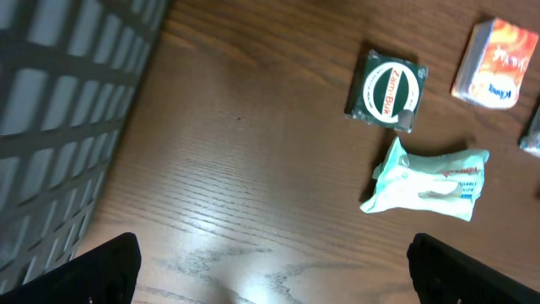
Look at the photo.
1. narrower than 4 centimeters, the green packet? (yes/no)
No.
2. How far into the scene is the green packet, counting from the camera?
25.6 centimeters.
